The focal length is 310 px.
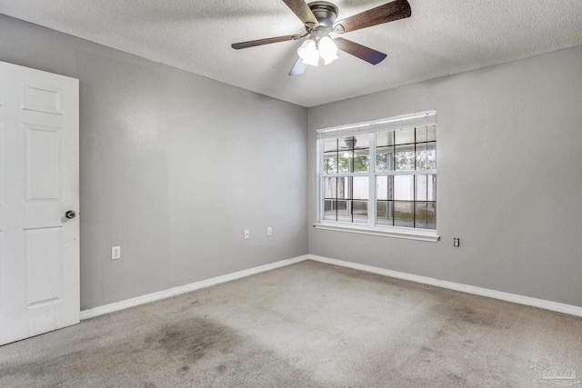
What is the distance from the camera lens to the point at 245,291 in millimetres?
3383

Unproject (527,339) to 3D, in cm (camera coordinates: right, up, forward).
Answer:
(177, -109, 233)

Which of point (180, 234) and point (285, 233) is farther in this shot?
point (285, 233)

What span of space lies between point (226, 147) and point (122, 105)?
3.99ft

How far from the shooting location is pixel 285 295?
3.25 metres

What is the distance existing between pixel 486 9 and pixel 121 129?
315 cm

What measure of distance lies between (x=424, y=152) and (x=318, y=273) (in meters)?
2.03

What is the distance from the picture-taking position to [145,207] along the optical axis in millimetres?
3100

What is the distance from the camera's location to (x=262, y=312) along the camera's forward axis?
282cm

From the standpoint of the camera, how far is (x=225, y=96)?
3.76m

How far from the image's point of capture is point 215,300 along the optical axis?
311cm

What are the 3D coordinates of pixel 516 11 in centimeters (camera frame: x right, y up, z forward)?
(161, 131, 223)

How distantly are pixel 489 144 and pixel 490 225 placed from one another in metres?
0.84

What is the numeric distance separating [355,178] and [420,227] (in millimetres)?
1128

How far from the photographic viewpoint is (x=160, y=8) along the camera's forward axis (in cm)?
224

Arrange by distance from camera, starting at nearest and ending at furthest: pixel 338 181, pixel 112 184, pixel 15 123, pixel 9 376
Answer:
pixel 9 376, pixel 15 123, pixel 112 184, pixel 338 181

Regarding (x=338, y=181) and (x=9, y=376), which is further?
(x=338, y=181)

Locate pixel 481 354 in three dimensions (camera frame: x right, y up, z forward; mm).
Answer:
(1286, -1087, 2105)

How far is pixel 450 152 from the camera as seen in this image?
11.6ft

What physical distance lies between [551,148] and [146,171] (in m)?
3.89

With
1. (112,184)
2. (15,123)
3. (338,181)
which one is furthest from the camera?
(338,181)

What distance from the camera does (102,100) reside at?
2807 millimetres

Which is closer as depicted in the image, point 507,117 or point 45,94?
point 45,94
